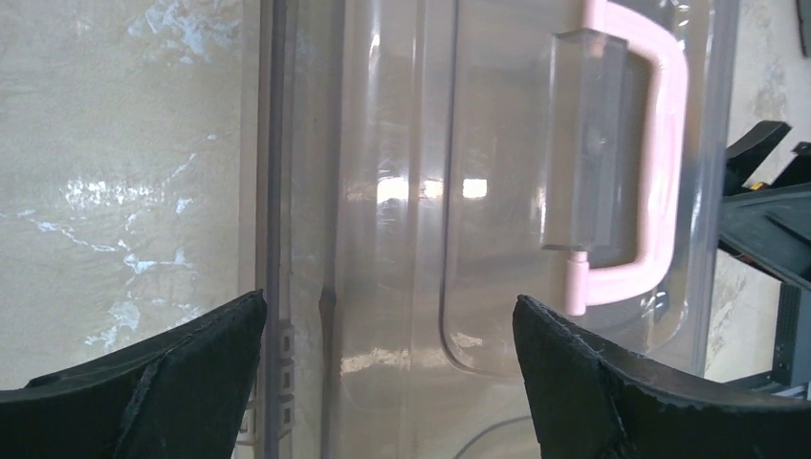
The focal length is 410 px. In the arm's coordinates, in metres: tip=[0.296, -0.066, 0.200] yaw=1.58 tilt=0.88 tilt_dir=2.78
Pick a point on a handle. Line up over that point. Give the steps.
Handle: pixel (661, 172)
Spot straight below the gripper: (301, 255)
Offset right in the image: about 0.119 m
Offset up in the image: about 0.050 m
Image right, in the arm's axes = (cos(yaw), sin(yaw)) = (cos(1.58), sin(1.58)) = (-0.009, 1.000)
Image up, in the arm's axes = (-sin(yaw), cos(yaw)) = (-1.000, -0.009)
Move = offset right * image right + offset up * image up = 0.119 * (-0.009, 1.000) + 0.050 * (-1.000, -0.009) = (-0.051, 0.119) m
Goal = tip + move = (0.296, -0.066) + (-0.051, 0.119) = (0.245, 0.053) m
Length of the move = sqrt((-0.051)^2 + 0.119^2) = 0.129 m
Lined up before moving (within 0.02 m)? 0.129 >= 0.02, so no
